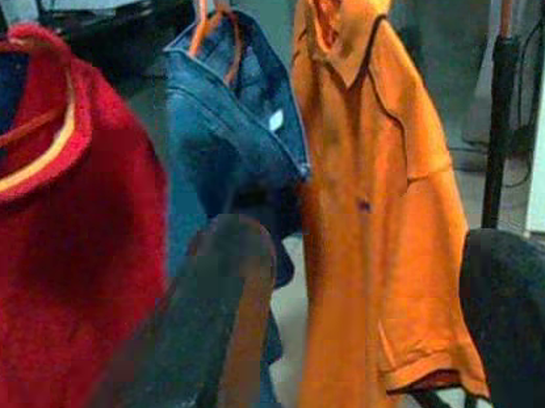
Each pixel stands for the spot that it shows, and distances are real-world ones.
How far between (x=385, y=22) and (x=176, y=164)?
20.9 cm

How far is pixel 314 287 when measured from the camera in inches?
27.18

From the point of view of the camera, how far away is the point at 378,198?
488mm

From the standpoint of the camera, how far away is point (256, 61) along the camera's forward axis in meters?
0.535

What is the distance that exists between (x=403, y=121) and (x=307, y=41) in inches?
7.02

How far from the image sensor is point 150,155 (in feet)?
1.859

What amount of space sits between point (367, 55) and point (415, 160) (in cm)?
10.4

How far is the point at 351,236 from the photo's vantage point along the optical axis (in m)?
0.597

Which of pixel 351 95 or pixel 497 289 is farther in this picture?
pixel 351 95

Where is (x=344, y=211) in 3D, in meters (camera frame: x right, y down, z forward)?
(0.080, 0.009, 0.594)

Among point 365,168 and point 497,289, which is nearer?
point 497,289

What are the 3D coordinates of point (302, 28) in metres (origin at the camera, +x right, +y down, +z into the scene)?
(0.032, -0.186, 0.568)

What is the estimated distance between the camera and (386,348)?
51.7cm

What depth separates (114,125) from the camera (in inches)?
20.89

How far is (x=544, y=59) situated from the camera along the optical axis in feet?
3.891

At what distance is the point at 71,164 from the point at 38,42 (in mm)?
105

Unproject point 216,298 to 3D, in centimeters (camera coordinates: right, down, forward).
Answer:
(-0.7, 1.2, 7.2)

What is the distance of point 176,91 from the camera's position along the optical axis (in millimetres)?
386

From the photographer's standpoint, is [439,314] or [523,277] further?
[439,314]

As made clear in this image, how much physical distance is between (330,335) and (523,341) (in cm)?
64.5

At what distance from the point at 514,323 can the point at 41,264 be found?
17.52 inches
